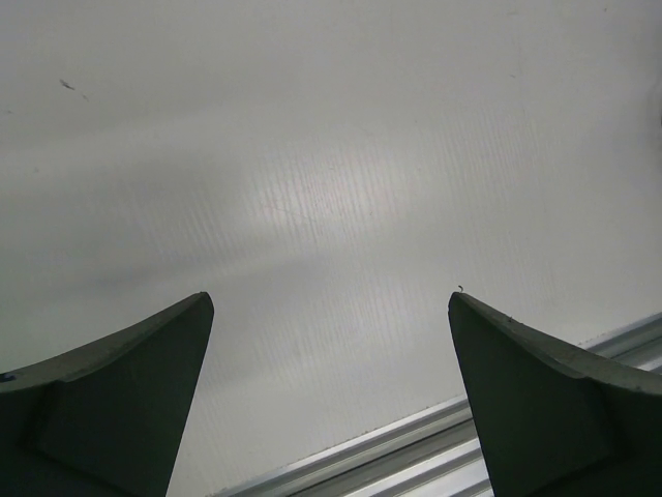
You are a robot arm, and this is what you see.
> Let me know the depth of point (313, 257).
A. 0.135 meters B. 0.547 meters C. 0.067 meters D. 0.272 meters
D.
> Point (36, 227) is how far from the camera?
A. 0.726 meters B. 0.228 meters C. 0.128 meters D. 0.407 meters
B.
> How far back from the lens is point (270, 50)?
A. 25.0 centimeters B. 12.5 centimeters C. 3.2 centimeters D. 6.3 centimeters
A.
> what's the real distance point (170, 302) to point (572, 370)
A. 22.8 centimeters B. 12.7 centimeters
A.
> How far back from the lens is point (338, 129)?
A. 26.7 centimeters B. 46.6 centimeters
A.
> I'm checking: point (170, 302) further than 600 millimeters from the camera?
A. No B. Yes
A.
